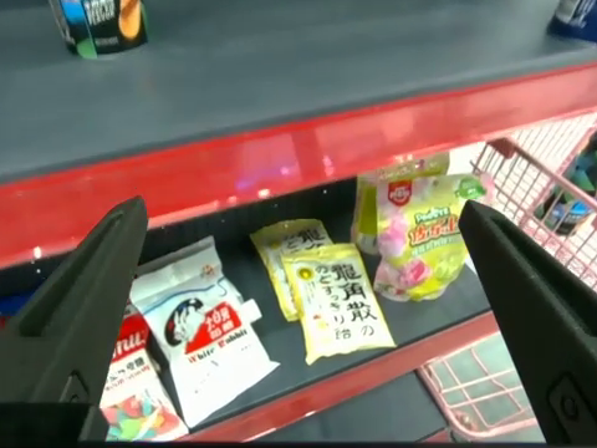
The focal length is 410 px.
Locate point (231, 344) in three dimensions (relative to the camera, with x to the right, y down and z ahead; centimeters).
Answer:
(-9.1, 16.4, 55.1)

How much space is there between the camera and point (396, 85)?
27.2 centimetres

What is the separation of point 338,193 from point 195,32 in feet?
1.504

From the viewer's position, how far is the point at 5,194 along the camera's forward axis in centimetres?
19.4

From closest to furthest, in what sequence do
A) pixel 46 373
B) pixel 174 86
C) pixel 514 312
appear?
pixel 46 373 < pixel 514 312 < pixel 174 86

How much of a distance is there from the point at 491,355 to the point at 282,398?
757mm

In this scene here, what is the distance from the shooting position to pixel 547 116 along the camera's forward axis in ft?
1.060

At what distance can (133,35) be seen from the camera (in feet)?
1.002

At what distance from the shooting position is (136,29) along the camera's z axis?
30.4 cm

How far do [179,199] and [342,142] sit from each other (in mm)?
105

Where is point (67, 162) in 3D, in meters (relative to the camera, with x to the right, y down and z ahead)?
(-0.119, -0.032, 0.204)

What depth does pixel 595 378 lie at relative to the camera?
0.077m

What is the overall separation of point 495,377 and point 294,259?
0.683 metres

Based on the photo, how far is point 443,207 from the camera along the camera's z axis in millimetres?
576

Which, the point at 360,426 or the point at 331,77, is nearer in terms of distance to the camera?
the point at 331,77

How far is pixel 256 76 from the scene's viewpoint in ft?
0.924

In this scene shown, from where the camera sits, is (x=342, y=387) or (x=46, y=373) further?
(x=342, y=387)

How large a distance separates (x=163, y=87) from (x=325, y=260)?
44.8 cm

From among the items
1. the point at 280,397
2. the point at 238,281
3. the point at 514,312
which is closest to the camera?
the point at 514,312

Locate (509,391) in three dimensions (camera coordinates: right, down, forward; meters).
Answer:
(0.492, 0.392, 0.975)

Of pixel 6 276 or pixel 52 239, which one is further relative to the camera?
pixel 6 276

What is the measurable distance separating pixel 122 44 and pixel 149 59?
23 millimetres

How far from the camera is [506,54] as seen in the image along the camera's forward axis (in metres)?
0.316
